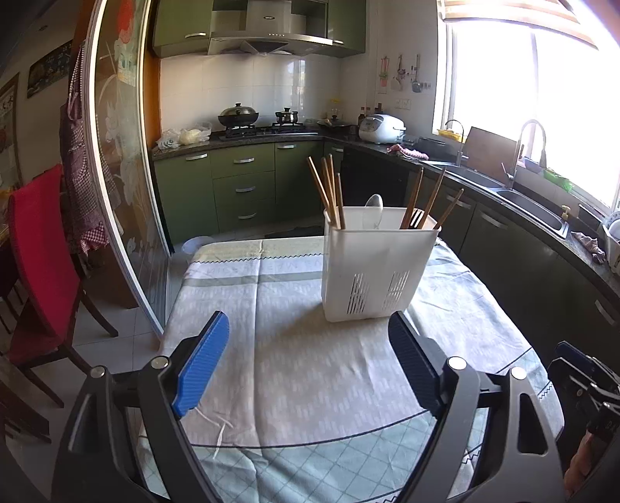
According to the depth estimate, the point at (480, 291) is thirty-nine centimetres from the camera.
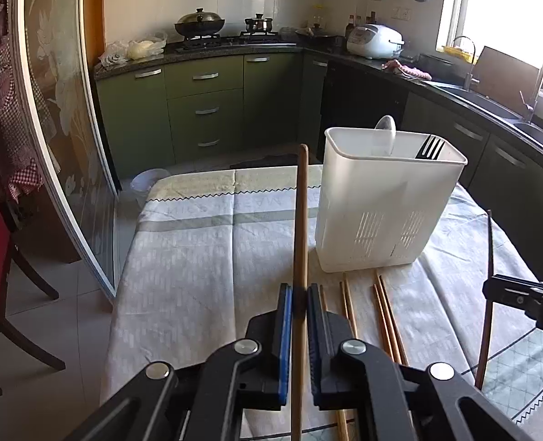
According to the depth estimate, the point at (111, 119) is one hundred thirty-six centimetres from the camera.
